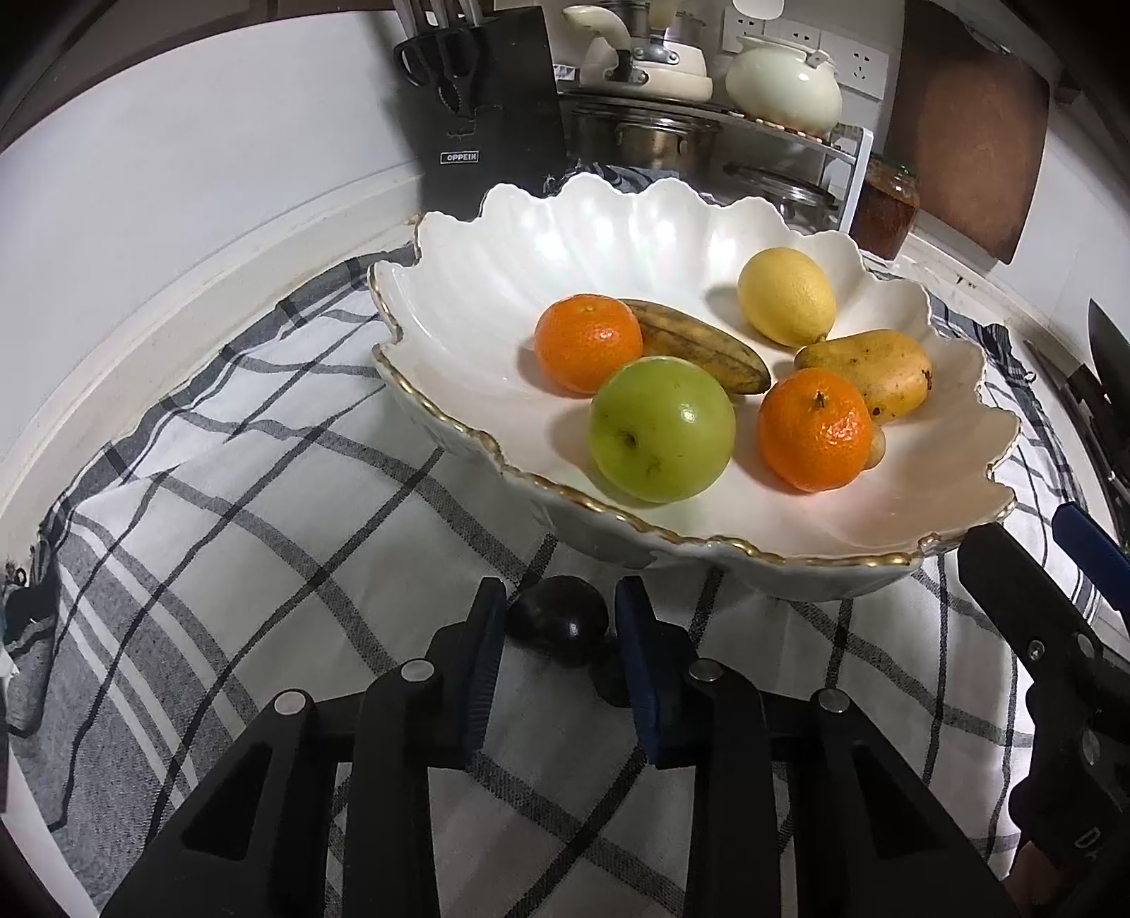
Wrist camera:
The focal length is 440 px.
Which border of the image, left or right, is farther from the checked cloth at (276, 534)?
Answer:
Right
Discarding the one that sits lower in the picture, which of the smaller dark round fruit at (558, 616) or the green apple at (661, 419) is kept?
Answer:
The green apple
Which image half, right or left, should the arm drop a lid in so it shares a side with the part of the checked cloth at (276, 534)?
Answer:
Left
